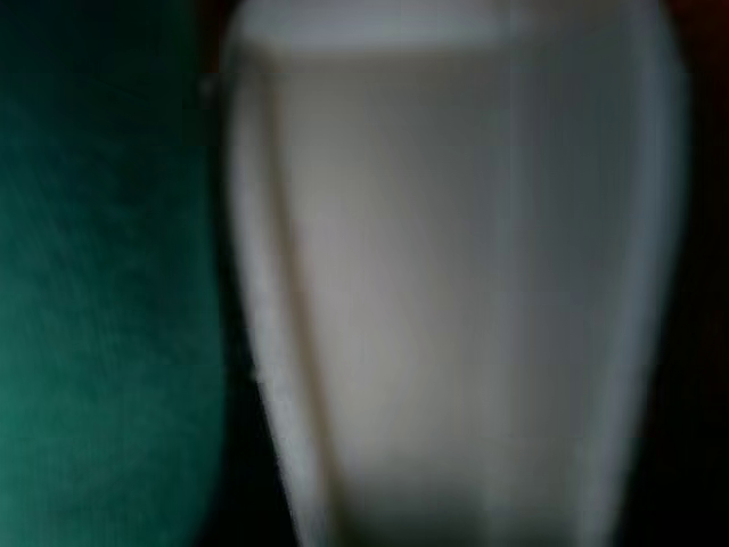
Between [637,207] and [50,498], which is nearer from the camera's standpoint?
[50,498]

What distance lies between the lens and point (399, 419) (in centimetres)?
6.1

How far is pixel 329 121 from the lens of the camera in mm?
64

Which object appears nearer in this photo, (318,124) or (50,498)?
(50,498)

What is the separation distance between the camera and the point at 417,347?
66mm

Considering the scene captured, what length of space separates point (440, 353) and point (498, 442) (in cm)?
1.4

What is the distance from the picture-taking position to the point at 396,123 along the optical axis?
0.07 meters

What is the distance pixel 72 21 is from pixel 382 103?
3.9 cm

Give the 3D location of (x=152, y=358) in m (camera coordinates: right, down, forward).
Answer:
(-0.023, 0.009, 0.048)

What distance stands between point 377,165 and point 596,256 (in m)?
0.03

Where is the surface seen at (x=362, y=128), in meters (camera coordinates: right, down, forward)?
(0.000, -0.021, 0.064)

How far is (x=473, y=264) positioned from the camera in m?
0.08

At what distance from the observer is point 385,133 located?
0.213 ft

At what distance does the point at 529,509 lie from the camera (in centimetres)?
5.9

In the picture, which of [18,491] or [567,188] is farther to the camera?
[567,188]

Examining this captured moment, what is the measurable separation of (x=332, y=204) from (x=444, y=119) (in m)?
0.02

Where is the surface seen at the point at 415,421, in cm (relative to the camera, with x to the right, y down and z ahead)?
(0.7, 2.0, 6.1)

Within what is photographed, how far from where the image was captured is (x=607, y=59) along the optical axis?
67mm

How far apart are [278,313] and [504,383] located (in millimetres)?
34

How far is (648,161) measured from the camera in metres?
0.07

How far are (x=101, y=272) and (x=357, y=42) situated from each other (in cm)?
4.9
